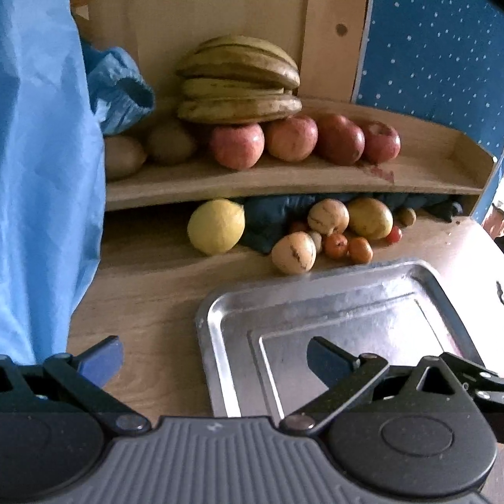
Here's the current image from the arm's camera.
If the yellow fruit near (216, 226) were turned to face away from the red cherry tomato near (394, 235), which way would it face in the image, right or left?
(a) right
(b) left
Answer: (b)
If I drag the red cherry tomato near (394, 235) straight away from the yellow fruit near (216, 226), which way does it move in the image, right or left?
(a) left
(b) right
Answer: (b)
